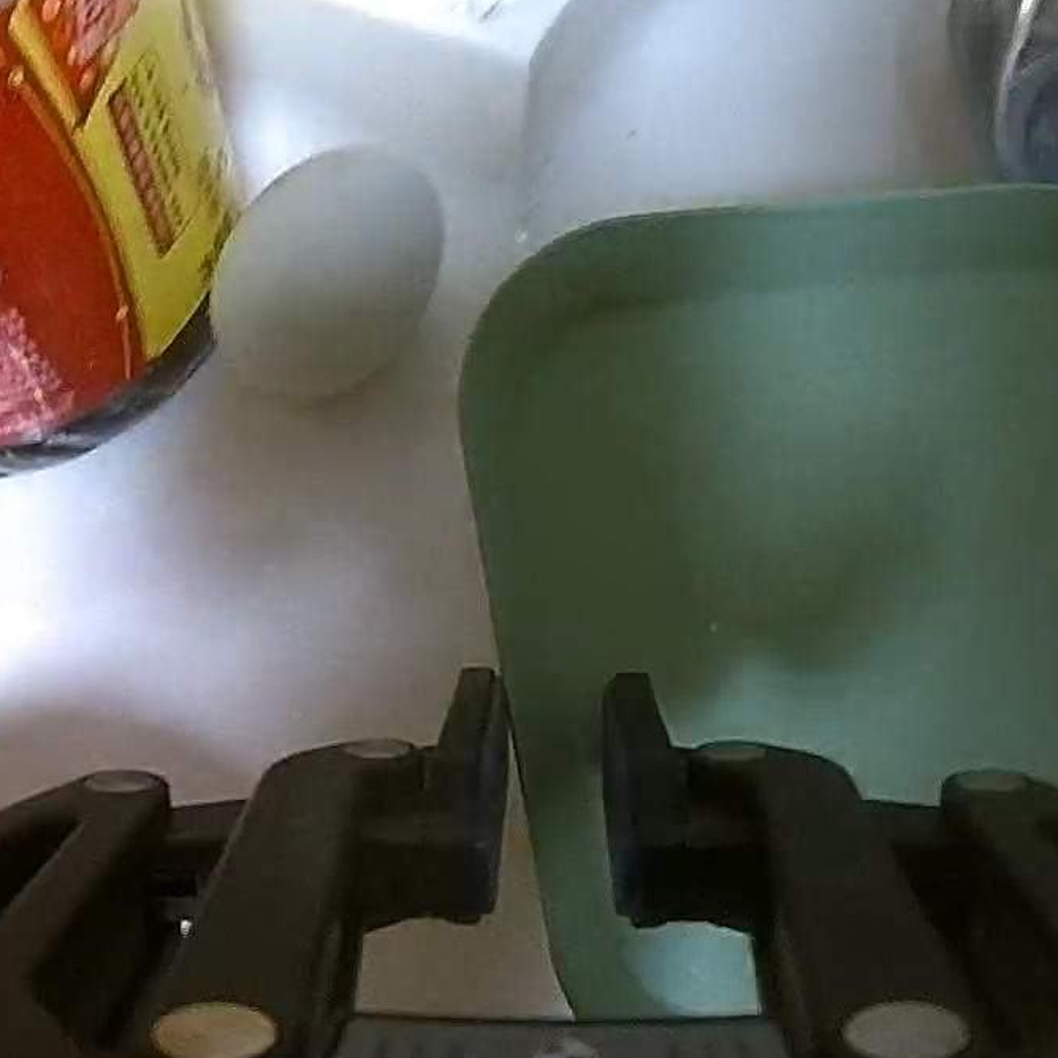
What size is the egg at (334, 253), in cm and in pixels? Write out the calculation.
Physical size ≈ 5.6 cm
Opposite edges: (286, 399), (370, 147)
Apparent size = √((370 − 286)² + (399 − 147)²) = 266 px
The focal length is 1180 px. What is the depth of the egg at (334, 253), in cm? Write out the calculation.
Distance from the camera = focal length × physical size ÷ apparent size = 1180 × 5.6 ÷ 266 = 24.8 cm
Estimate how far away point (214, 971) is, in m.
0.07
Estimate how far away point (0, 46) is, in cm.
15.2
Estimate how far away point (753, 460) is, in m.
0.19
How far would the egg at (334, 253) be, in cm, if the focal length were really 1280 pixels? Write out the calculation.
Distance from the camera = focal length × physical size ÷ apparent size = 1280 × 5.6 ÷ 266 = 26.9 cm
